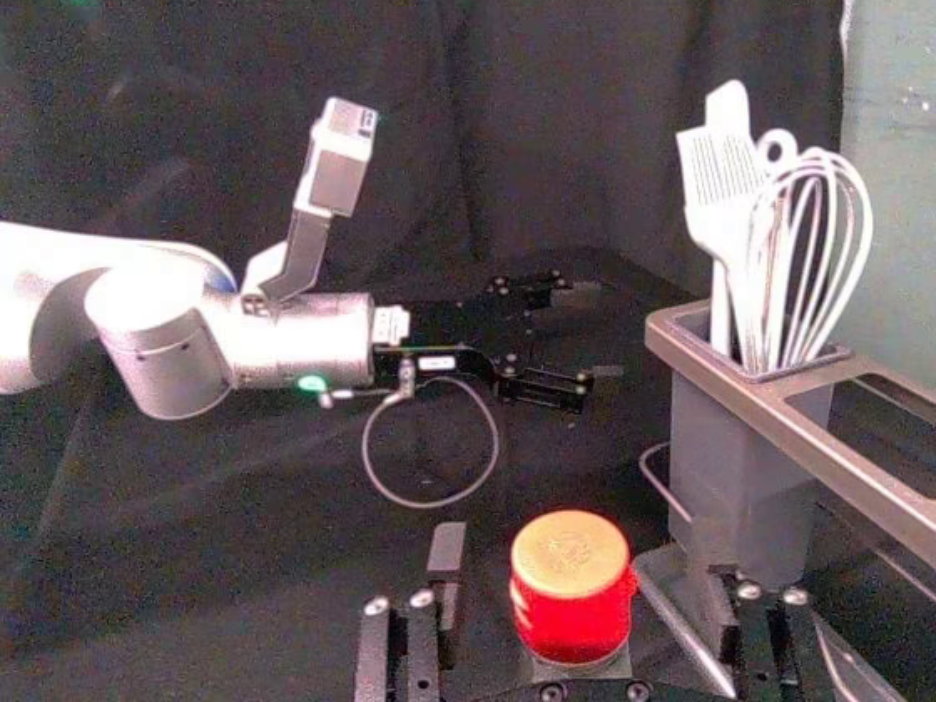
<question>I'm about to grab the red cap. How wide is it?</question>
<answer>Looks like 30 mm.</answer>
